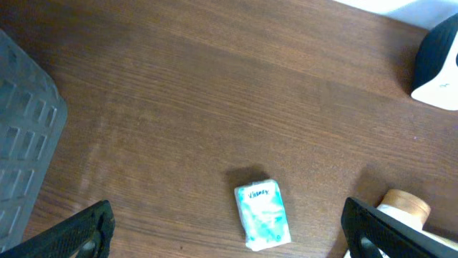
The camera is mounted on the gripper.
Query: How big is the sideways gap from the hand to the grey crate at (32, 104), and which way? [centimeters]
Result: left 18.4 cm
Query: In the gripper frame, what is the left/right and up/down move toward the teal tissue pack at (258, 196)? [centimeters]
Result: right 3.5 cm; down 12.5 cm
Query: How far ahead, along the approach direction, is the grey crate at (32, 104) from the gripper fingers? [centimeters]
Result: approximately 13.1 cm
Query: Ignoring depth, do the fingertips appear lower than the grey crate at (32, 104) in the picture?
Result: yes
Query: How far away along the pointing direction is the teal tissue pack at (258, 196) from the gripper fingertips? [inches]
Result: approximately 5.8 in
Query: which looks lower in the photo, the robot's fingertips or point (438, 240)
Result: point (438, 240)
